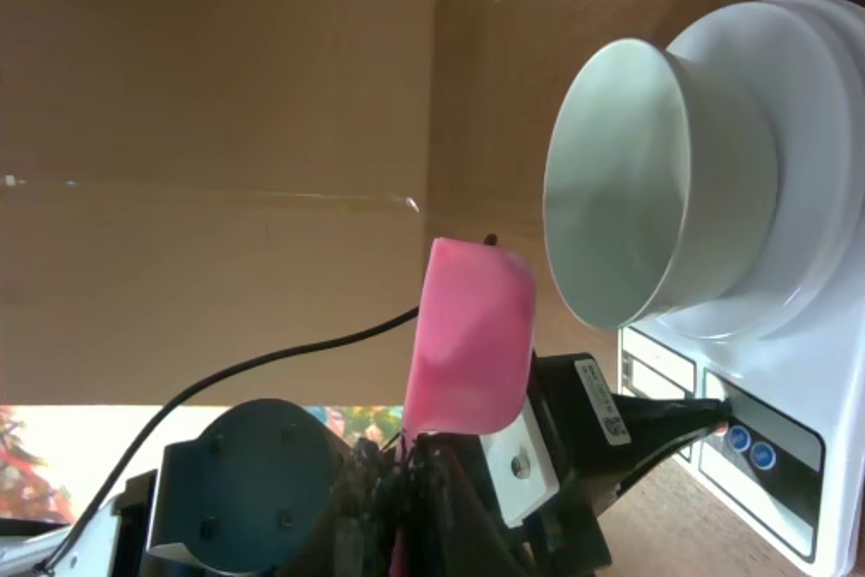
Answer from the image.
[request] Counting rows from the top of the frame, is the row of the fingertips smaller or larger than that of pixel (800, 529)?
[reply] Smaller.
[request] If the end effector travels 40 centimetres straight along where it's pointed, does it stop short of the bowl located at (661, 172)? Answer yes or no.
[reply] No.
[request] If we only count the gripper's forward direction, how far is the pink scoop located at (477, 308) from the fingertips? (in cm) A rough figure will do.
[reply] Roughly 2 centimetres.
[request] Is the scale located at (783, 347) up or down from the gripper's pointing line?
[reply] Down.
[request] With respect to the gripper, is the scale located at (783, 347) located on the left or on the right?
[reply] Right.
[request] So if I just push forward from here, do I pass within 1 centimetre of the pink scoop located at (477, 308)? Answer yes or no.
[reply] No.
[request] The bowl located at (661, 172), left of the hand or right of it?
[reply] Right.
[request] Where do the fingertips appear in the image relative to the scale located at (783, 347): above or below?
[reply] Below.
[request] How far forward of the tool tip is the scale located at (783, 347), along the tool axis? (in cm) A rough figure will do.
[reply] Roughly 11 centimetres.
